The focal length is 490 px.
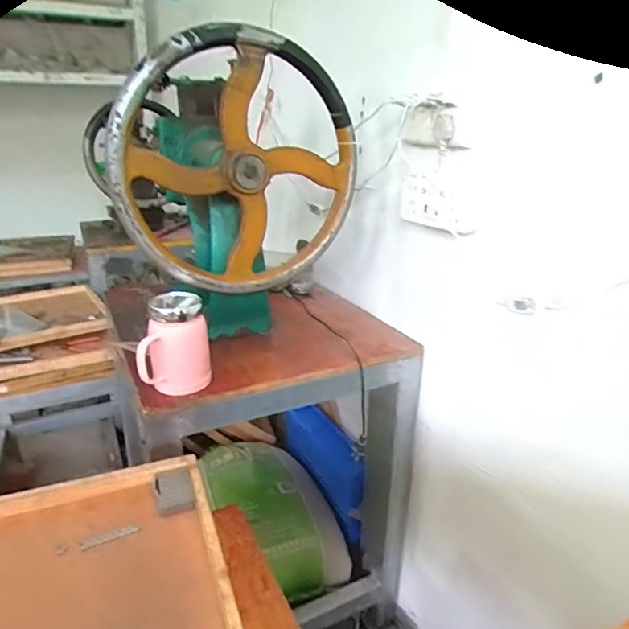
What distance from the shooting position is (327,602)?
1088mm

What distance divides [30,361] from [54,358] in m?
0.054

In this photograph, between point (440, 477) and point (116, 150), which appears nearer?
point (116, 150)

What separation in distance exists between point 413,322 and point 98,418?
1361 mm

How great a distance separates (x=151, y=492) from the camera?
23.16 inches

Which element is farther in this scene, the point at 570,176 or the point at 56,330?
the point at 56,330

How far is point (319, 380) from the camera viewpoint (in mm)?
815

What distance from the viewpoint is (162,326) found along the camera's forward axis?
2.317ft

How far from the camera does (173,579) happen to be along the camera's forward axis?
47.2cm

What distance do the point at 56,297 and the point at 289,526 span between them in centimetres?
105.0

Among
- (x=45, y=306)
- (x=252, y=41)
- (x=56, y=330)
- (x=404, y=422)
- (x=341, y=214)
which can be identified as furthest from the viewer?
(x=45, y=306)

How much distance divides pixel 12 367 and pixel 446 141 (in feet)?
3.663

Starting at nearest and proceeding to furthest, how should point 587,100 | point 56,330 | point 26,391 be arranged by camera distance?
point 587,100 → point 26,391 → point 56,330

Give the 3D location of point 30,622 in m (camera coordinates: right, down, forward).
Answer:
(-0.256, 0.277, 0.441)

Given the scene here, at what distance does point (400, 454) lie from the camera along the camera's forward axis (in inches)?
39.40

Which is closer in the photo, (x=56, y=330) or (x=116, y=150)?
(x=116, y=150)

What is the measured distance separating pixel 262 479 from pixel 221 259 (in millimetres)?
590

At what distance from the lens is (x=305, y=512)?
45.36 inches

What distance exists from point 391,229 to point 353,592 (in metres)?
0.809

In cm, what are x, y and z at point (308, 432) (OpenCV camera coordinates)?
(-1.6, 32.1, 133.0)

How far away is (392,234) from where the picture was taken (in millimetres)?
955

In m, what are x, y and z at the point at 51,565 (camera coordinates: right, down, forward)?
(-0.266, 0.255, 0.496)

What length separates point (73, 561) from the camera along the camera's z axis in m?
0.504
